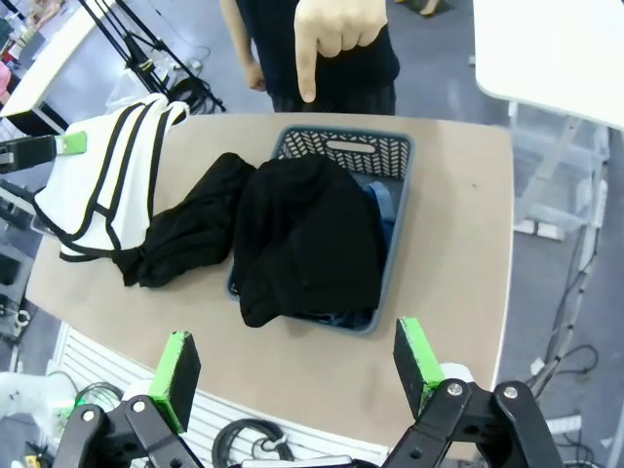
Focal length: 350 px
Input: How far into the scene is the point at (276, 22), counting from the camera, in centimeters? Leave out the unit.
Output: 65.8
Input: Roughly how far is the point at (171, 327) from the point at (447, 29) in the actual scene, in centimeters? Leave out the unit.
Output: 227.3
Input: Which is nearer in depth, the black garment at pixel (184, 224) or the point at (480, 16)?
Output: black garment at pixel (184, 224)
Input: What's the distance from my viewpoint to the point at (171, 327), in centimeters? Leave out the unit.
Output: 64.2
Input: Between the black garment at pixel (184, 224) and the point at (478, 436), what's the distance, in centimeters? Leave out the unit.
Output: 63.5
Input: Need to know the nearer one: the point at (404, 312) or the point at (198, 139).
Output: point at (404, 312)
